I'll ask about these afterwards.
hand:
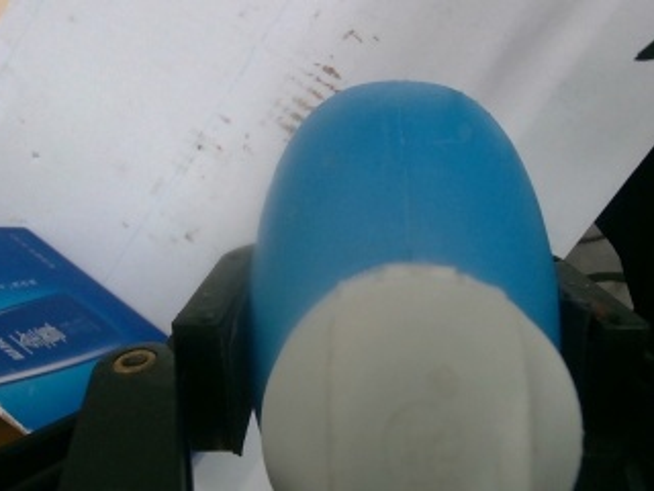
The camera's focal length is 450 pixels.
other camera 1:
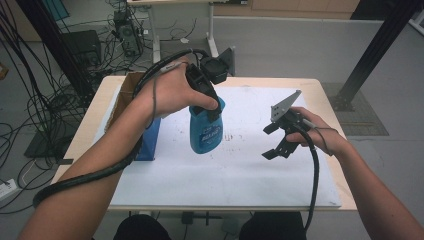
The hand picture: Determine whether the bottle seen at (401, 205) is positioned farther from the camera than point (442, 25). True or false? False
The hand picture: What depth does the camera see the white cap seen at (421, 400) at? 5.3 centimetres
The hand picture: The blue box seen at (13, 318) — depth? 28.9 centimetres
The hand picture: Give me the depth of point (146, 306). 39.2 centimetres
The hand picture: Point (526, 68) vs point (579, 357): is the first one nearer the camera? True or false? False
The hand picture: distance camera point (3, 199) 40.4 centimetres
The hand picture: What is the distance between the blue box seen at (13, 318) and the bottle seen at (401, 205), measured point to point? 31.1 centimetres
